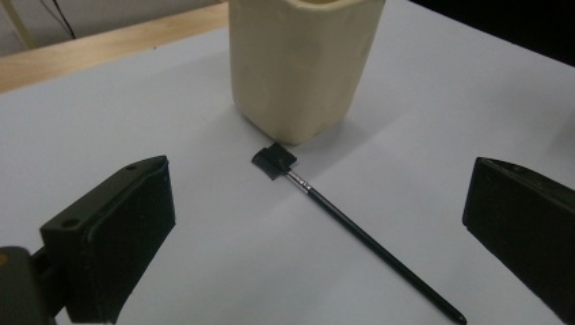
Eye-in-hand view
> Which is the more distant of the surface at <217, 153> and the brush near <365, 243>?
It would be the surface at <217, 153>.
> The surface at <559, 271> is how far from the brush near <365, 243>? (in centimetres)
Around 12.4 centimetres, point to point.
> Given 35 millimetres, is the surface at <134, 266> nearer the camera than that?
No.
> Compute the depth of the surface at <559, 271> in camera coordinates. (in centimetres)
Approximately 6.7 centimetres.
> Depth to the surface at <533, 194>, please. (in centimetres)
7.2 centimetres from the camera.
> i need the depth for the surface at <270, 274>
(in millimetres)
Depth: 170 millimetres.
